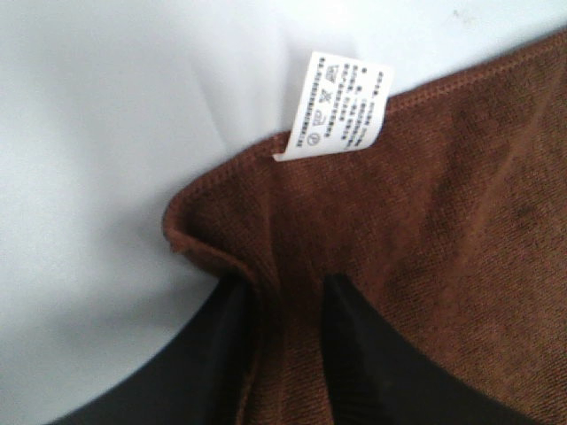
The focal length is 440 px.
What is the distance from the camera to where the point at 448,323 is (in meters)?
0.143

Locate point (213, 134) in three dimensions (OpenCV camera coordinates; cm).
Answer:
(-1.9, -1.6, 12.1)

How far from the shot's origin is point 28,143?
107mm

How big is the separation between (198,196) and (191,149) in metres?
0.013

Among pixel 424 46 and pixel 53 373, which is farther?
pixel 424 46

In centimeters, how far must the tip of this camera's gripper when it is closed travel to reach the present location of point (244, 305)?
1.5

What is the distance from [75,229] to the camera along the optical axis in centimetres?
11.1

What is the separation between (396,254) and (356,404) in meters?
0.063

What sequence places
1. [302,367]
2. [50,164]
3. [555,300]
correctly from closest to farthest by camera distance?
[50,164] → [302,367] → [555,300]

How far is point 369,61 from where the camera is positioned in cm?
13.4

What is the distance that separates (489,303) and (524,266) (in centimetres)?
1.8

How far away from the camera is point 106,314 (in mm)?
113

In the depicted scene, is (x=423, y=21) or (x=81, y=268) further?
(x=423, y=21)

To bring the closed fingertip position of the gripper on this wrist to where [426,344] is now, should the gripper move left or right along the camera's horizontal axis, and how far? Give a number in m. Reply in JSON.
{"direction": "right", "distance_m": 0.046}

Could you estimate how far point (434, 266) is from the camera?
0.462ft

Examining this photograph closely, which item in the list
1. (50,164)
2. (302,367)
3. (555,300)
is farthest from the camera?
(555,300)

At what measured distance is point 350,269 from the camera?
5.19 inches

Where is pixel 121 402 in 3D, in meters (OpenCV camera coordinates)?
(-0.023, 0.030, 0.064)

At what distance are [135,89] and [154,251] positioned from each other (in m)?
0.043

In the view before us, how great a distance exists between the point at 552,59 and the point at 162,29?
5.09 inches

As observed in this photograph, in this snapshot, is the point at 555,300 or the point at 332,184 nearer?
the point at 332,184

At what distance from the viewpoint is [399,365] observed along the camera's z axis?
75 millimetres

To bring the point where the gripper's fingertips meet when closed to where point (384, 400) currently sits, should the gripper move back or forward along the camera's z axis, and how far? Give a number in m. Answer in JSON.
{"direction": "back", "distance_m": 0.057}

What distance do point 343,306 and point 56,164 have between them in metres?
0.078

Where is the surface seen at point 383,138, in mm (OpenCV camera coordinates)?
(31, -17, 136)

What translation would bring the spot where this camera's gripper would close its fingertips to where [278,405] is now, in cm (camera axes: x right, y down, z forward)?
(-0.1, 2.9, 0.5)

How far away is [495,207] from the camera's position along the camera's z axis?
14.7 cm
